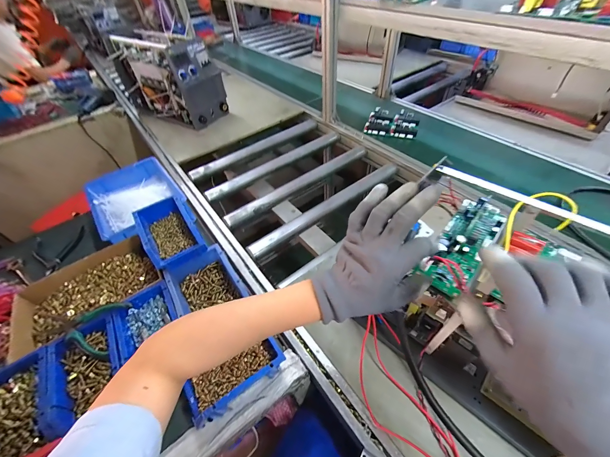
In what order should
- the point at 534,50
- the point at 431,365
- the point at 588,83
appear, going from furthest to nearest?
the point at 588,83, the point at 534,50, the point at 431,365

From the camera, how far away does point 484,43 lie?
0.596 meters

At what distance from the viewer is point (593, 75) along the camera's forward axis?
33.69 inches

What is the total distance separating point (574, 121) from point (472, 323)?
119.8 cm

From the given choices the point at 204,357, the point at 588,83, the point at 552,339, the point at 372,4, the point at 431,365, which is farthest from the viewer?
the point at 588,83

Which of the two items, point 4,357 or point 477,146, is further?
point 477,146

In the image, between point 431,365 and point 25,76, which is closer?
point 431,365

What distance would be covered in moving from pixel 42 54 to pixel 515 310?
271.7 cm

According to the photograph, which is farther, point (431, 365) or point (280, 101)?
point (280, 101)

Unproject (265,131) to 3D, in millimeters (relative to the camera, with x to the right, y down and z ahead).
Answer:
(-170, -417, 1115)

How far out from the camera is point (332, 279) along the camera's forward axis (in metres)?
0.300

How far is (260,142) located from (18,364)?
3.075 ft

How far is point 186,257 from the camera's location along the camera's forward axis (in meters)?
0.535

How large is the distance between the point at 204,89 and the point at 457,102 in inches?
44.29

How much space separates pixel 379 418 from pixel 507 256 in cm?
37.1

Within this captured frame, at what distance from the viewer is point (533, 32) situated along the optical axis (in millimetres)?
529

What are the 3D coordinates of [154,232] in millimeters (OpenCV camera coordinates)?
(-341, 10, 591)

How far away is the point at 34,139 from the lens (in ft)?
3.772

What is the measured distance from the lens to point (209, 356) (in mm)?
295

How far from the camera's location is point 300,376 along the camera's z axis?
45.3 centimetres

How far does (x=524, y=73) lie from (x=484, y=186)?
1125mm

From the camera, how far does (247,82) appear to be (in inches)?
47.52

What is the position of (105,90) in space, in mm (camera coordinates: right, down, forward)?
(-985, -680, 1287)
